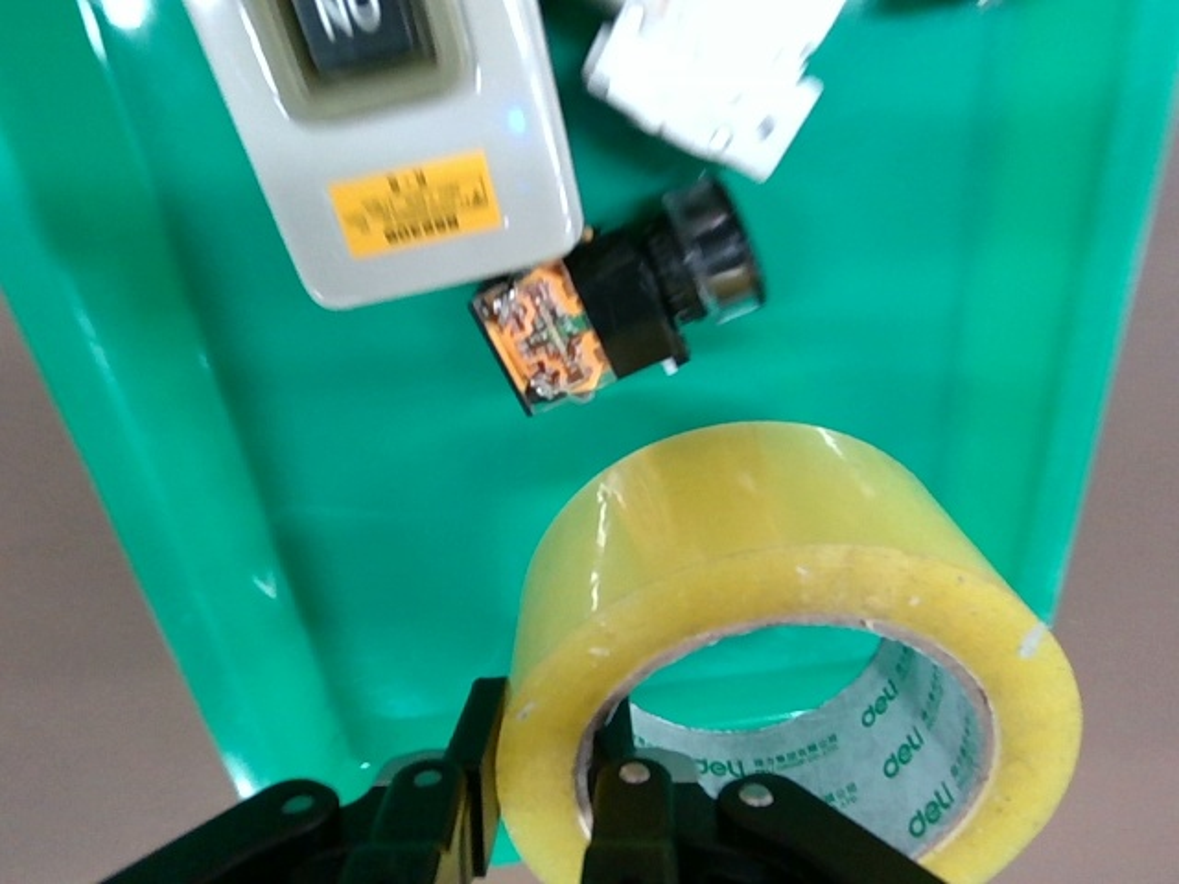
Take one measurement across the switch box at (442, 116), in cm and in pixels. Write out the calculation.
True size ≈ 5.7 cm
Edges: (249, 159), (555, 92)
Size in the image = √((555 − 249)² + (159 − 92)²) = 313 px
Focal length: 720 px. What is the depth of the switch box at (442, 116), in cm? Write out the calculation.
Distance = focal length × true size / size in the image = 720 × 5.7 / 313 = 13.1 cm
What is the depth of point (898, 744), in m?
0.152
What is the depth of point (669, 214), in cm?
16.3
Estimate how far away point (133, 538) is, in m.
0.184
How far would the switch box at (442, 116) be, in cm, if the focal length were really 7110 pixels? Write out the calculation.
Distance = focal length × true size / size in the image = 7110 × 5.7 / 313 = 129.5 cm
